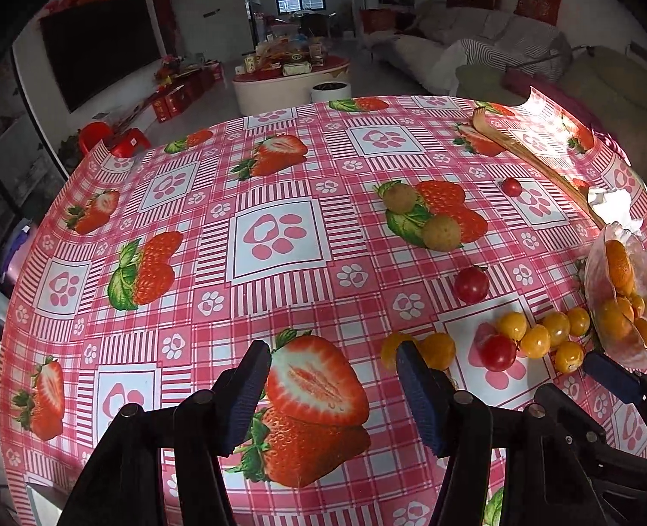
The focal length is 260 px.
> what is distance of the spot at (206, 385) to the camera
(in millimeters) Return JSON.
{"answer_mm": 135}
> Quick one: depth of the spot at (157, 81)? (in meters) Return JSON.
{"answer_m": 2.131}
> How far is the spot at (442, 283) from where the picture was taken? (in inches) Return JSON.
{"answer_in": 6.4}
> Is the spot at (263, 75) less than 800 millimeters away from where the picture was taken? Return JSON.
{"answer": false}
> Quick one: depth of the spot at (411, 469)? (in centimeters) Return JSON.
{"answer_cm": 9.9}
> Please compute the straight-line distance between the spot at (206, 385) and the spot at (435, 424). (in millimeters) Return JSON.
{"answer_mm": 129}
